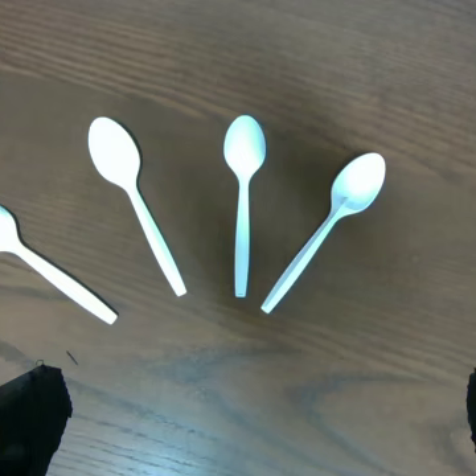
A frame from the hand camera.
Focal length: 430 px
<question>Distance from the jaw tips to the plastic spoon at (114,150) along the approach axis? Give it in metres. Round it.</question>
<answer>0.29</answer>
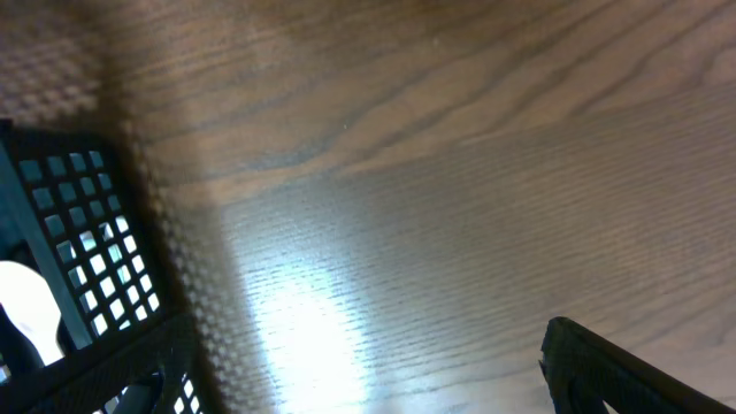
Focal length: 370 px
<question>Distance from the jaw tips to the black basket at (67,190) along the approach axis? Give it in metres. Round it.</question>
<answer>0.08</answer>
